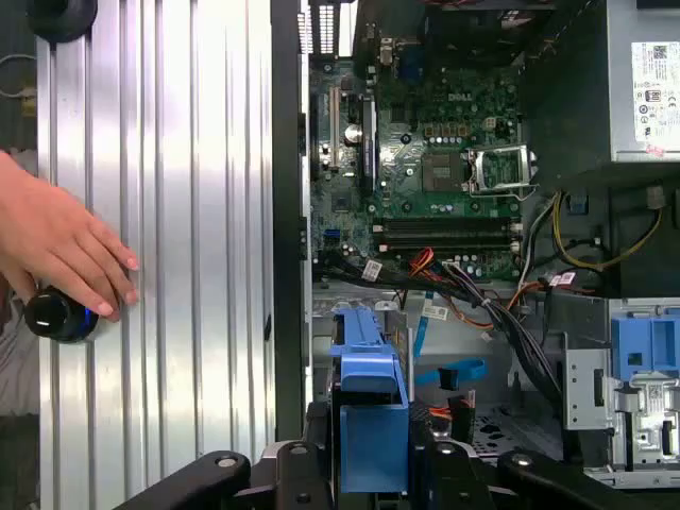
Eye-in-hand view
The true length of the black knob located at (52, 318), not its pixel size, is 6.5 cm.
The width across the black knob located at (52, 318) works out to 4.4 cm.
